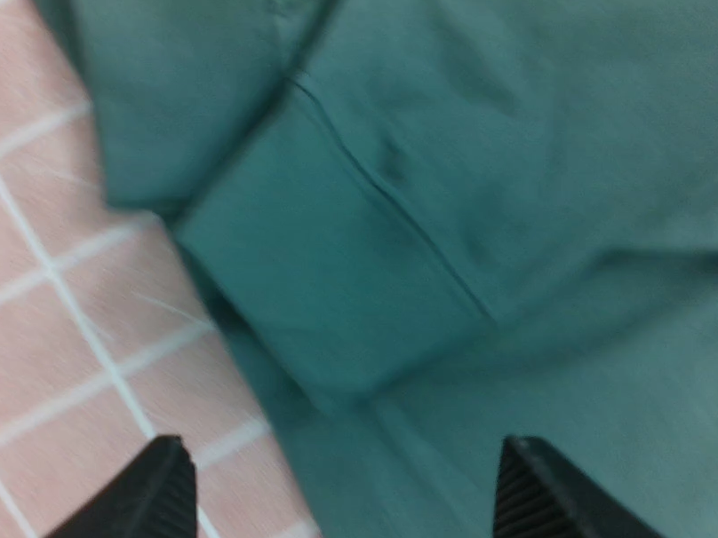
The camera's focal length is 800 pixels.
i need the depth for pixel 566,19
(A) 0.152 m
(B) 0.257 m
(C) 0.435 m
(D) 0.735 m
B
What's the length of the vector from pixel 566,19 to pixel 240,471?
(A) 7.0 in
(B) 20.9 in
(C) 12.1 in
A
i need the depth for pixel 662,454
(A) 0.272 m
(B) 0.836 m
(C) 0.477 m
A
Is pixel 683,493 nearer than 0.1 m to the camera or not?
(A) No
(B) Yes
A
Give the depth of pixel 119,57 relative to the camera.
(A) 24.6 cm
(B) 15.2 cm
A
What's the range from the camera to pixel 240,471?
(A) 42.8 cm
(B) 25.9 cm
B
